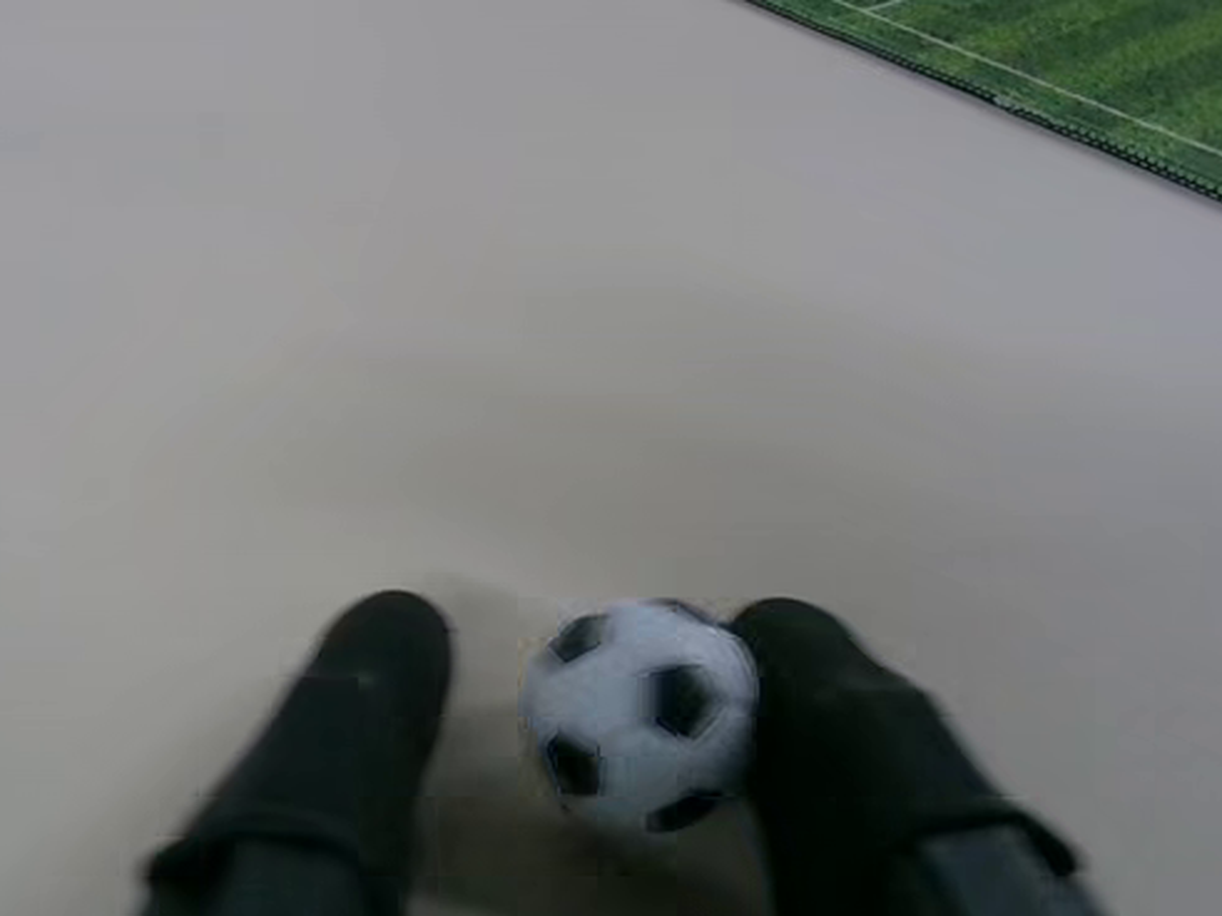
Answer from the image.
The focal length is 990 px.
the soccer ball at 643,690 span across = 0.9 inches
